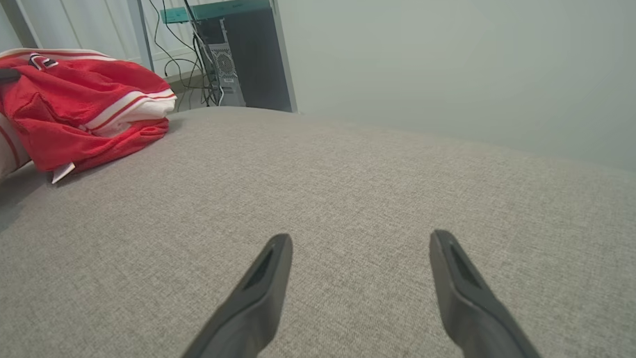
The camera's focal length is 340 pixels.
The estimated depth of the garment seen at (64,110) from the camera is 0.37 m.
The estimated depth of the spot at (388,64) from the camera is 0.68 m.
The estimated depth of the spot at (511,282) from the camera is 0.15 m.
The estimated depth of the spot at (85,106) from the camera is 0.39 m.
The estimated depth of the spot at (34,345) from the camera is 0.18 m.
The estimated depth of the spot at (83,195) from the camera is 0.32 m.
